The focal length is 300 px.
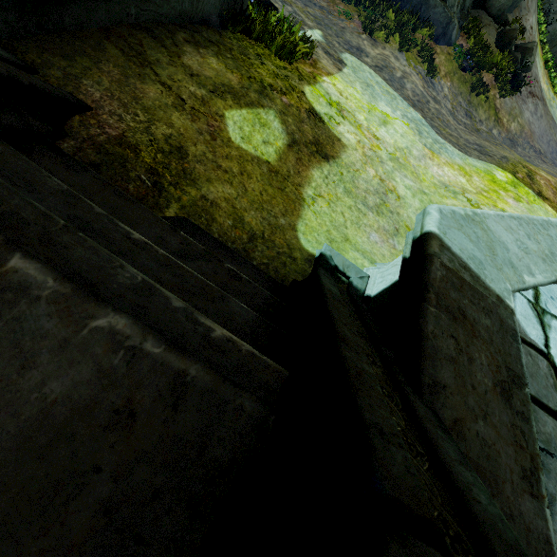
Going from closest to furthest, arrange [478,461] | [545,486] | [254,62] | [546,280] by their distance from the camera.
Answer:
[478,461] → [545,486] → [546,280] → [254,62]

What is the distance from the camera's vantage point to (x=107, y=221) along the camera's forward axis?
51.3 inches

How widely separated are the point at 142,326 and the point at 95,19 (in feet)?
8.97

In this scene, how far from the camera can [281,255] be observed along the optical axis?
2392 mm

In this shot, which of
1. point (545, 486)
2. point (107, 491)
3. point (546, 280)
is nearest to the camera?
point (107, 491)

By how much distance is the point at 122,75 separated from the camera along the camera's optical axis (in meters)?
2.30

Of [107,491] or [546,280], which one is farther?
[546,280]

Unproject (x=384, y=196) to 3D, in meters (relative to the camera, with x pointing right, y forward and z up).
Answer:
(1.40, 3.96, 1.07)

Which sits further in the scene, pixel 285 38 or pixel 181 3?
pixel 285 38

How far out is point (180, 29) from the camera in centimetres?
307

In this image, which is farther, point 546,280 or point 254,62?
point 254,62

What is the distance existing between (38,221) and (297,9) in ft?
29.7

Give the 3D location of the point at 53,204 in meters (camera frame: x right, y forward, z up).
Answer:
(-0.89, 1.23, 0.29)

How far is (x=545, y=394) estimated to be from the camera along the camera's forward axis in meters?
1.60

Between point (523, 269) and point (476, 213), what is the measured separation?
1.74 ft

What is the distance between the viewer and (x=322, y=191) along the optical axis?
327 centimetres

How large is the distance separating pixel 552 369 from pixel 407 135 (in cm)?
543

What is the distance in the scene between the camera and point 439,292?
5.11 feet

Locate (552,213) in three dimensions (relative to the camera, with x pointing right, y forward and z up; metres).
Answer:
(6.43, 6.99, 1.51)

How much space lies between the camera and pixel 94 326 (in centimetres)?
78

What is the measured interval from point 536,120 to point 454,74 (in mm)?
6385

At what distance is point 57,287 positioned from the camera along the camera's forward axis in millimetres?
786

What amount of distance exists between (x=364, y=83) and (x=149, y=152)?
20.3 feet
